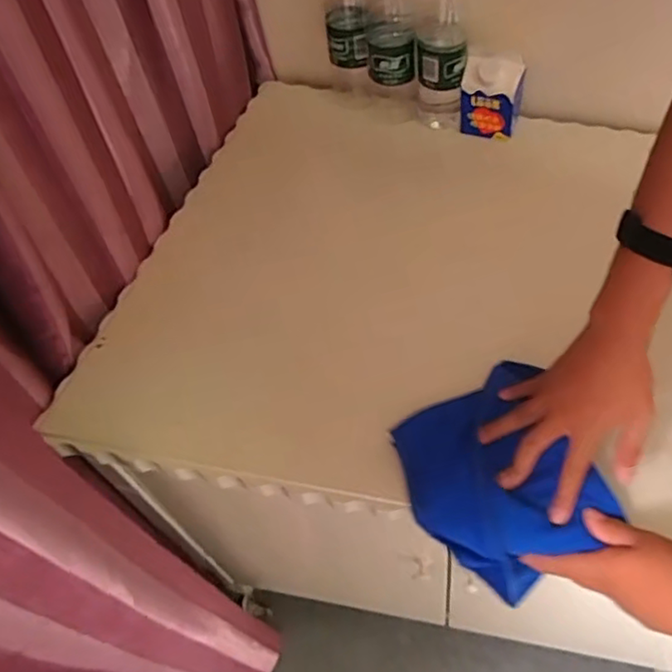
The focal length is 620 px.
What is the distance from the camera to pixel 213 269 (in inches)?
30.66

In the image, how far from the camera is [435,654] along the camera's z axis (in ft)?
3.355

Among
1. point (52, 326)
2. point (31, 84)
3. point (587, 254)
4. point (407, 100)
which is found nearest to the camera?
point (31, 84)

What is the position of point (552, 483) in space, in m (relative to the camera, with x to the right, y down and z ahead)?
(0.189, 0.128, 0.516)

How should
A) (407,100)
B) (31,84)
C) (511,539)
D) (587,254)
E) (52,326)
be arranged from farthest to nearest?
(407,100) > (587,254) > (52,326) > (31,84) > (511,539)

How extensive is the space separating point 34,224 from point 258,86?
44.3 cm

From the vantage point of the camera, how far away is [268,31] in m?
0.900

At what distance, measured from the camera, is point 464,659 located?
1.011m

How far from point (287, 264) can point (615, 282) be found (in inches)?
17.19

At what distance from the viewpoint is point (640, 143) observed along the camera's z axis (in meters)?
0.770

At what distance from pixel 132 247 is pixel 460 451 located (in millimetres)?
432

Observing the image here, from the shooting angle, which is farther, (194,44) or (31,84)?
(194,44)

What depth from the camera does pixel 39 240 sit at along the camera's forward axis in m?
0.650

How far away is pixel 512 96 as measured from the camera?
76.3 centimetres

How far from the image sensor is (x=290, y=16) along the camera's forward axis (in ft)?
2.955

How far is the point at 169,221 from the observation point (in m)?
0.781

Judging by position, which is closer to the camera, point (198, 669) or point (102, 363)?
point (102, 363)

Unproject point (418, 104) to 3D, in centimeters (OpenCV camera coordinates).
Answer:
(12.1, -32.8, 86.4)

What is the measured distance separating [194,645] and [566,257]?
2.030 feet

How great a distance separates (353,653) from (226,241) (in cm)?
69.3

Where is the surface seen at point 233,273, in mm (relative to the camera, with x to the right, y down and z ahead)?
(-114, -77, 784)

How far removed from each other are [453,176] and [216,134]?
1.034 ft

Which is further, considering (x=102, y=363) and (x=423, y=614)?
(x=423, y=614)
